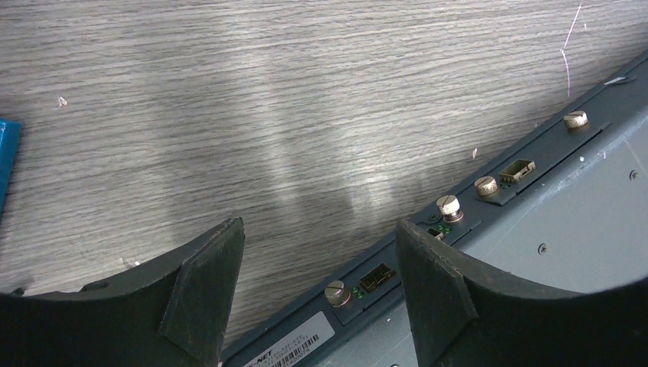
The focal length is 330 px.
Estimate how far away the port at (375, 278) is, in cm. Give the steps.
Physical size ≈ 1.5 cm
Opposite edges: (363, 287), (390, 268)
Apparent size = sqrt((390 - 363)^2 + (287 - 268)^2) = 33 px
Distance from the camera = focal length * physical size / apparent size = 330 * 1.5 / 33 = 15.0 cm
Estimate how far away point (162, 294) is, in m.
0.07
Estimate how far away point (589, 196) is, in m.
0.16
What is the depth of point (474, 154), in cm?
19.1
